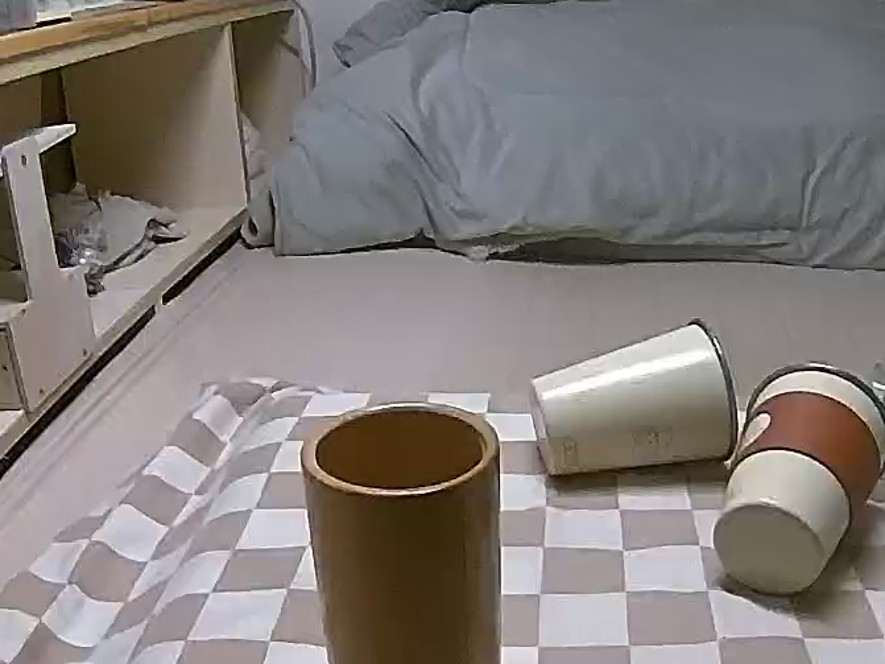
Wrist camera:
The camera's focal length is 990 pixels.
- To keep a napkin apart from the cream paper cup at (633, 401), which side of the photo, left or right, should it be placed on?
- Left
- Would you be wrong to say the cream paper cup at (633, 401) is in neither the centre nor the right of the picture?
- Yes
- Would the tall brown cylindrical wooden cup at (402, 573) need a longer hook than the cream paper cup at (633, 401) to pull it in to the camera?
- No
